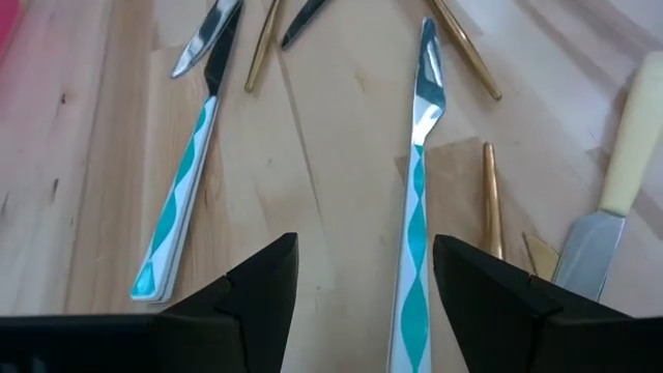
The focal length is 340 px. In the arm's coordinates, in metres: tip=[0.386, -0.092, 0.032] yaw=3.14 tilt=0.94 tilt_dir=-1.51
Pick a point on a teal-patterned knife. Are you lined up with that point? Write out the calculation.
Teal-patterned knife: pixel (415, 238)
Going straight down, the gripper lands at: (367, 282)
Offset right in the picture ≈ 0.021 m
Offset up in the picture ≈ 0.017 m
Picture right, in the arm's axes = (cos(yaw), sin(yaw)) = (cos(3.14), sin(3.14)) = (-1.000, 0.002)
Picture up, in the arm's axes = (-sin(yaw), cos(yaw)) = (-0.002, -1.000)
Move = offset right × picture right + offset up × picture up = 0.021 × (-1.000, 0.002) + 0.017 × (-0.002, -1.000) = (-0.021, -0.017) m
Target = tip + move = (0.386, -0.092) + (-0.021, -0.017) = (0.365, -0.109) m
Distance to move = √((-0.021)² + (-0.017)²) = 0.027 m
Lined up (within 0.02 m)? 0.027 ≥ 0.02, so no
